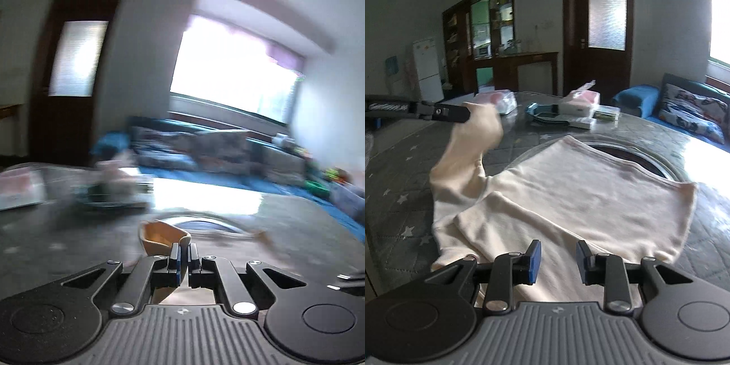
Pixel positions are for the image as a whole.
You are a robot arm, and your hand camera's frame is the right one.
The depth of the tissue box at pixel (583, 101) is 20 inches.
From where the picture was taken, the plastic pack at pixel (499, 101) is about 23 inches away.
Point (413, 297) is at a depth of 2 inches.
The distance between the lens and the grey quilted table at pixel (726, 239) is 8 inches.
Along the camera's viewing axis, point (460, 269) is 3 inches out.
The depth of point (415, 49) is 105 inches.
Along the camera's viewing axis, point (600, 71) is 88 inches out.
